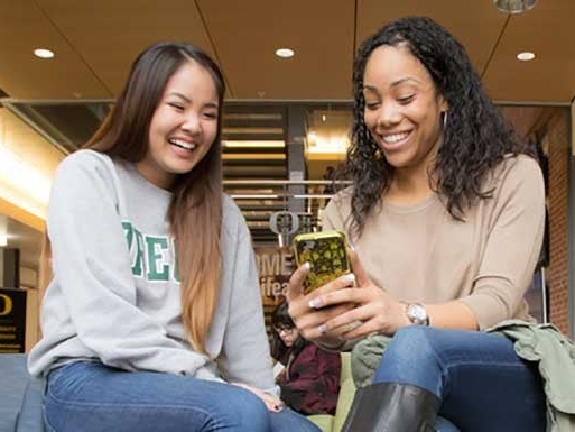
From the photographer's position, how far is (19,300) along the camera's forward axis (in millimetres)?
7404

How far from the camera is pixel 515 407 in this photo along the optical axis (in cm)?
168

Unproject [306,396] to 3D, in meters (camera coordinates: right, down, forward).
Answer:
(0.07, 0.68, 4.44)

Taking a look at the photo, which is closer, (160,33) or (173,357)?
(173,357)

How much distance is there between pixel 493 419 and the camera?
1.68 m

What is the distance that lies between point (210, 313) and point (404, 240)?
0.33 metres

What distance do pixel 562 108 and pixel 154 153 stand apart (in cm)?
791

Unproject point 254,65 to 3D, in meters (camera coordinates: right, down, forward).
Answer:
(-0.22, -1.04, 8.17)

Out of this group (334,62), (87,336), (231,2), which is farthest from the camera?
(334,62)

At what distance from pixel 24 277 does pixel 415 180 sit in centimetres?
2001

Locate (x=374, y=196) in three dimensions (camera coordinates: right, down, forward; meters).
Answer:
(0.15, -0.03, 1.96)

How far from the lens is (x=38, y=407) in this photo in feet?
7.06

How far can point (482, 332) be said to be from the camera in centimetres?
165

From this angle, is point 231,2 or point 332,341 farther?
point 231,2

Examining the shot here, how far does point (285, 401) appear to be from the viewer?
437 centimetres

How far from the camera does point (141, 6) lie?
679 centimetres

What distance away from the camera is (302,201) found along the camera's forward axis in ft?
31.2

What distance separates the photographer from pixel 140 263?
5.98 ft

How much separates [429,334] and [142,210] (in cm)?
56

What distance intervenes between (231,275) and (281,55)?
6.04 metres

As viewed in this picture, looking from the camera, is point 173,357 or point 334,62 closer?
point 173,357

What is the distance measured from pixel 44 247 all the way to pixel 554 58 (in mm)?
6456

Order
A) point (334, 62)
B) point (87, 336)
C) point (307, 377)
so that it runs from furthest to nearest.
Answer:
1. point (334, 62)
2. point (307, 377)
3. point (87, 336)
